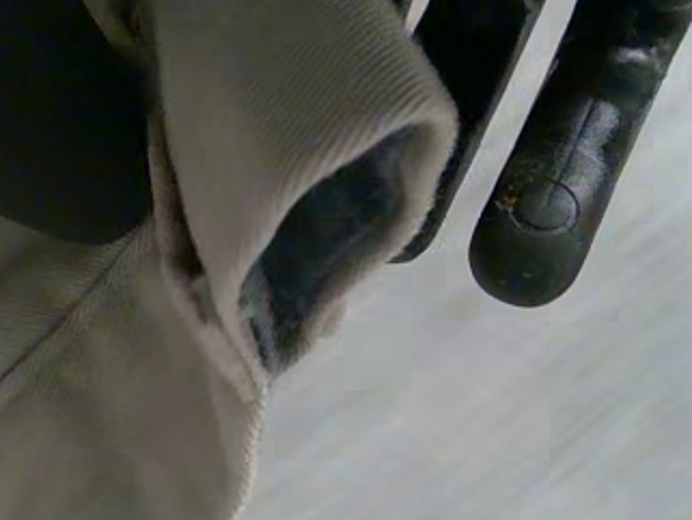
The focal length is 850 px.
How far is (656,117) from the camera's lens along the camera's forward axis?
2.103 ft

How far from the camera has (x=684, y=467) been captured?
23.74 inches

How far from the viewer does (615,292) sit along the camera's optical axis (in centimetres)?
62.2

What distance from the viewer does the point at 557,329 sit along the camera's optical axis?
618 mm

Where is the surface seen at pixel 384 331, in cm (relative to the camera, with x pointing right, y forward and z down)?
(2.7, 61.9, 5.2)

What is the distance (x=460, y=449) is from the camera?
60.6cm

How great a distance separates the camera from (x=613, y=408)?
0.609 metres

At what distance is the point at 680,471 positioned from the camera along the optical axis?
0.603 meters

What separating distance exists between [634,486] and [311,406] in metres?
0.230

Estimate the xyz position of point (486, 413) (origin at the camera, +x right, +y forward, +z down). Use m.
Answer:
(0.098, 0.610, 0.108)

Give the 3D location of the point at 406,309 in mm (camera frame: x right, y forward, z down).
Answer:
(42, 621, 36)

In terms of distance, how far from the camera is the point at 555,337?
61.7cm

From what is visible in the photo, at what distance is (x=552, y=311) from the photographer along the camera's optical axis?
61.9 cm
